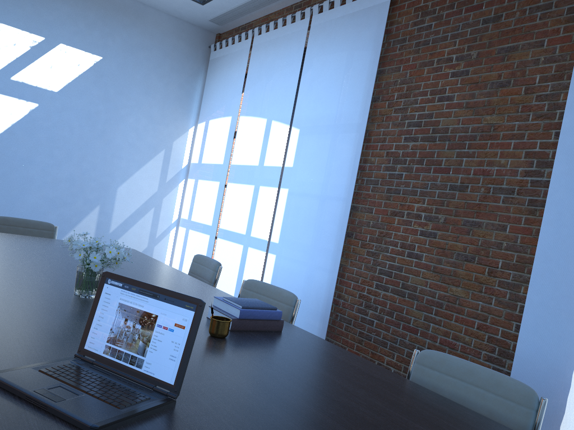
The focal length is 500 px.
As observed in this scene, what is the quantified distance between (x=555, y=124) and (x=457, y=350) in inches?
68.0

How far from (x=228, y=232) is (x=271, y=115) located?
1591 millimetres

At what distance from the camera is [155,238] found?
767 centimetres

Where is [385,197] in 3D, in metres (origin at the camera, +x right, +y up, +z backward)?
(0.89, 0.34, -4.47)

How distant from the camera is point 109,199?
283 inches

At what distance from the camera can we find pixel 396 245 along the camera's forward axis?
14.1 feet

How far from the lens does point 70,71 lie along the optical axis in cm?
666

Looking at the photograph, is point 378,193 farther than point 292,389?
Yes

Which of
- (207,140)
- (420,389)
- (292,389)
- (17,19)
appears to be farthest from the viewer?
(207,140)

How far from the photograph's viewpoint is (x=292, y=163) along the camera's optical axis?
5.55 m

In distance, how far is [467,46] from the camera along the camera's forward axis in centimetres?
398

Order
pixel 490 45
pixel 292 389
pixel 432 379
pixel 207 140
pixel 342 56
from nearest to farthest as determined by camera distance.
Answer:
pixel 292 389
pixel 432 379
pixel 490 45
pixel 342 56
pixel 207 140

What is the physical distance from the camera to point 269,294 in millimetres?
3099

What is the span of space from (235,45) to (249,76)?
76 cm

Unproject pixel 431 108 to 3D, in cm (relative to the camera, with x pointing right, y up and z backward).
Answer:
(122, 107, -419)

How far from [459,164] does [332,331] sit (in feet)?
6.45

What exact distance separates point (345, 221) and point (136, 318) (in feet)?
11.4

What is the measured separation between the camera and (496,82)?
3728 millimetres

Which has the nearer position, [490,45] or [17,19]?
[490,45]

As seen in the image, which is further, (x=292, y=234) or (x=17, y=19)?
(x=17, y=19)

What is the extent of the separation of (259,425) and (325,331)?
3.52 metres

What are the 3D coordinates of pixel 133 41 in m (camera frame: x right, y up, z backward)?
(-2.19, 2.76, -7.08)

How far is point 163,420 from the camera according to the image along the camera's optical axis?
1.21 metres
